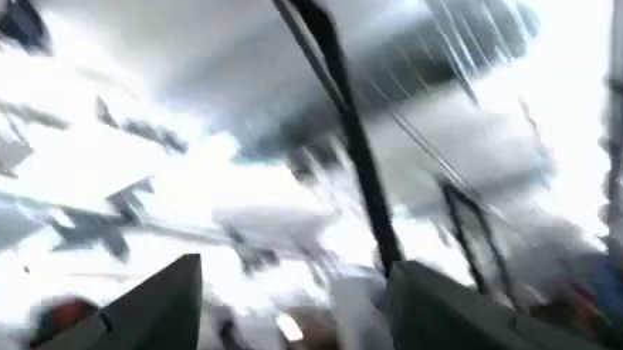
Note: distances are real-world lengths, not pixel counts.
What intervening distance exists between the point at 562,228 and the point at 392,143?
1.599 meters

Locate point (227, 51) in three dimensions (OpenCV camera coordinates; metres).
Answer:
(-0.444, -0.646, 2.404)

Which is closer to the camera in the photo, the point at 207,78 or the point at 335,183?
the point at 207,78

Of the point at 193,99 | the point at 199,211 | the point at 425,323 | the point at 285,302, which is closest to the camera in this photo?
the point at 425,323

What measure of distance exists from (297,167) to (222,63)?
3.064ft

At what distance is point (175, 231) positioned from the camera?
3.146m

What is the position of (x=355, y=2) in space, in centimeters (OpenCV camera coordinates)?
(20.6, -84.3, 232.4)

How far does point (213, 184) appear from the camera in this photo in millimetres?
3069

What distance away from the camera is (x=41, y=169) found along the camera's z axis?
8.169 ft

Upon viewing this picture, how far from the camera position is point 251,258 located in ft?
11.489

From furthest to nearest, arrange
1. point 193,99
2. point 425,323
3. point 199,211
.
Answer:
point 199,211 → point 193,99 → point 425,323

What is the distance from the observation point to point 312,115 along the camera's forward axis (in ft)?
9.235

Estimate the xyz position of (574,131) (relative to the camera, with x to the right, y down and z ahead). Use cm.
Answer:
(159.8, -26.5, 304.4)

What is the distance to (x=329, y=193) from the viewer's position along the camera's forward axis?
332.7 cm

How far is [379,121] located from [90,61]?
1686 mm

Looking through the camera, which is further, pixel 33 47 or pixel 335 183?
pixel 335 183

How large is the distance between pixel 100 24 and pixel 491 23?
1.962 metres

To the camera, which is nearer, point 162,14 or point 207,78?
point 162,14

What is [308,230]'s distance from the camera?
357.1cm

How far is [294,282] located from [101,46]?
2.267 metres

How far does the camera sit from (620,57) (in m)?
2.454

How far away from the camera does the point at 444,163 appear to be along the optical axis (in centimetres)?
321.4

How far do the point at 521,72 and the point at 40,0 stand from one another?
2.516 metres
